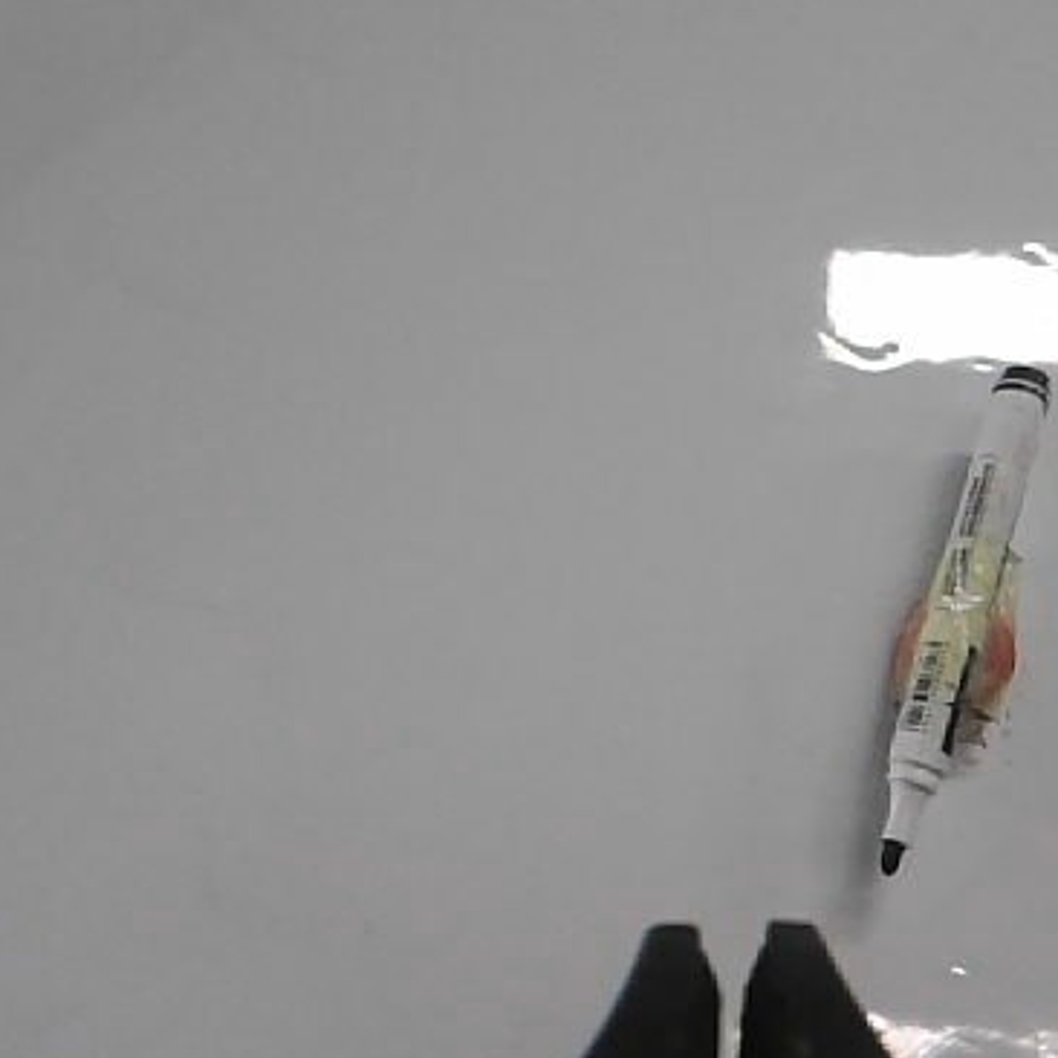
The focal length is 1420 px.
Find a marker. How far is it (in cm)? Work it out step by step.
Pixel: (955, 663)
Edge pixels: (914, 615), (1012, 628)
Apparent span = √((1012 − 914)² + (628 − 615)²) = 99 px
Physical span ≈ 2.4 cm
Distance from the camera = focal length × physical span ÷ apparent span = 1420 × 2.4 ÷ 99 = 34.4 cm
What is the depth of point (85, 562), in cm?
36.2
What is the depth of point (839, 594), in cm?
37.4
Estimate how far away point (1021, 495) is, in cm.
36.5
